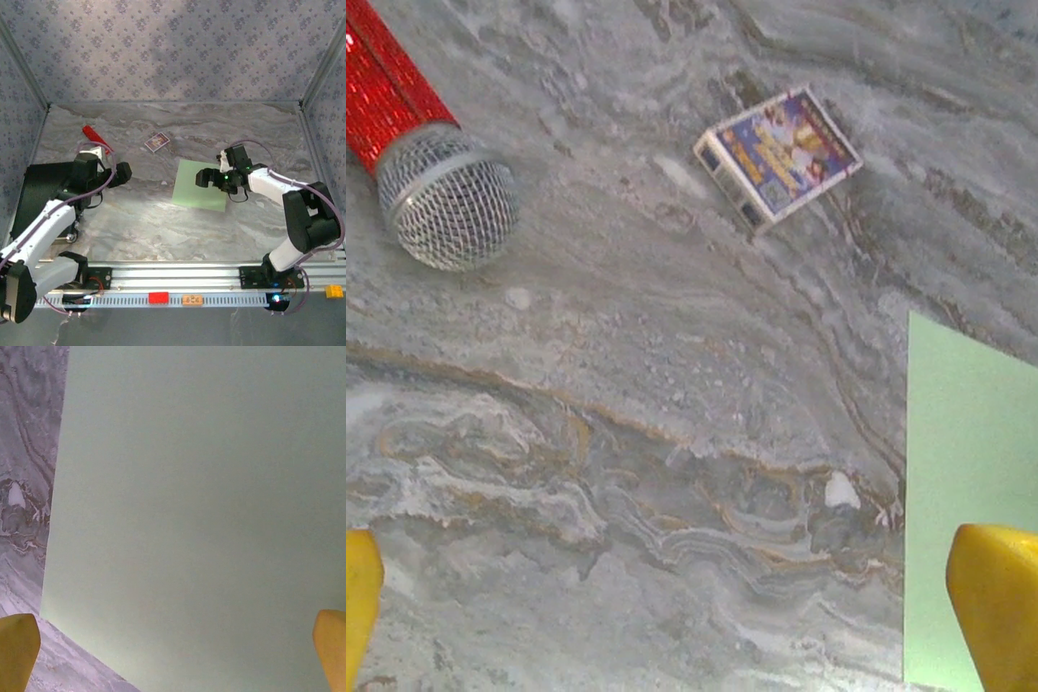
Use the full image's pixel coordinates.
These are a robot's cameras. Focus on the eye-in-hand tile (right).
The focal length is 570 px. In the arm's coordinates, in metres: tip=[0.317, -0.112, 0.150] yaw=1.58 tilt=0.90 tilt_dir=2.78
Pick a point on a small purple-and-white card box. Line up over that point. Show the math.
Small purple-and-white card box: at (777, 154)
Where the gripper would land: (510, 564)
Gap right in the picture ≈ 0.119 m
Gap up in the picture ≈ 0.207 m
Picture right, in the arm's axes = (cos(yaw), sin(yaw)) = (cos(1.58), sin(1.58)) = (-0.009, 1.000)
Picture up, in the arm's axes = (-sin(yaw), cos(yaw)) = (-1.000, -0.009)
Move = gap right * picture right + gap up * picture up = 0.119 * (-0.009, 1.000) + 0.207 * (-1.000, -0.009) = (-0.208, 0.117) m
Goal = tip + move = (0.317, -0.112) + (-0.208, 0.117) = (0.109, 0.005) m
Length of the move = sqrt((-0.208)^2 + 0.117^2) = 0.239 m
Already lined up (within 0.02 m)? 0.239 >= 0.02, so no
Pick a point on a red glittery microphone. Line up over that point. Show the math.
Red glittery microphone: at (401, 130)
Where the gripper would land: (510, 564)
Gap right in the picture ≈ -0.061 m
Gap up in the picture ≈ 0.143 m
Picture right, in the arm's axes = (cos(yaw), sin(yaw)) = (cos(1.58), sin(1.58)) = (-0.009, 1.000)
Picture up, in the arm's axes = (-sin(yaw), cos(yaw)) = (-1.000, -0.009)
Move = gap right * picture right + gap up * picture up = -0.061 * (-0.009, 1.000) + 0.143 * (-1.000, -0.009) = (-0.142, -0.062) m
Goal = tip + move = (0.317, -0.112) + (-0.142, -0.062) = (0.175, -0.174) m
Length of the move = sqrt((-0.142)^2 + (-0.062)^2) = 0.155 m
Already lined up (within 0.02 m)? 0.155 >= 0.02, so no
